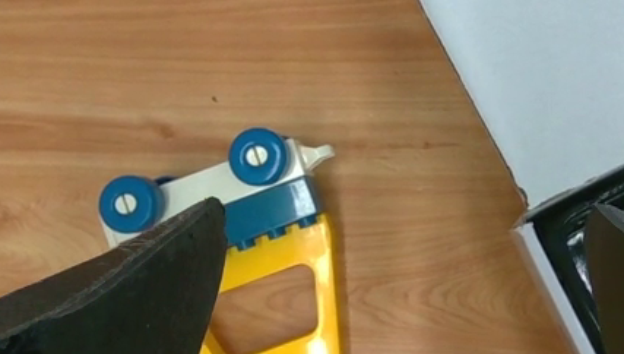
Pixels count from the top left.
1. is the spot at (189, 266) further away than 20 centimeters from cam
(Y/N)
N.
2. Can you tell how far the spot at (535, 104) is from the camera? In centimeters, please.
27.6 centimeters or so.
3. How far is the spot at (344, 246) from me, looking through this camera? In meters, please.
It's about 0.344 meters away.
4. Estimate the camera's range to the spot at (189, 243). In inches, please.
The spot at (189, 243) sits about 5.1 inches away.
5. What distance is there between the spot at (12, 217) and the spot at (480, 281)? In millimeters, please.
Roughly 263 millimeters.
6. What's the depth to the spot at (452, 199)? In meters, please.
I'd say 0.336 meters.
